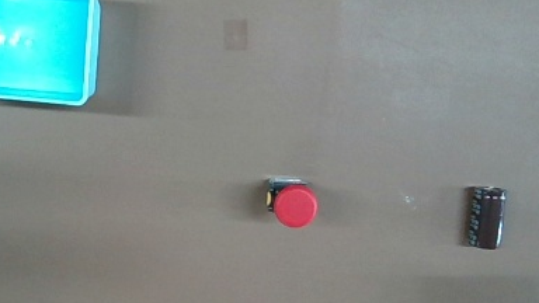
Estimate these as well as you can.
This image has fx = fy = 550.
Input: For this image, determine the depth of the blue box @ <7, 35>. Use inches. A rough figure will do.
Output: 21 inches
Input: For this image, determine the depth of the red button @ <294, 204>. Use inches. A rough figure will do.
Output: 19 inches
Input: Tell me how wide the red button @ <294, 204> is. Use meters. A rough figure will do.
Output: 0.04 meters
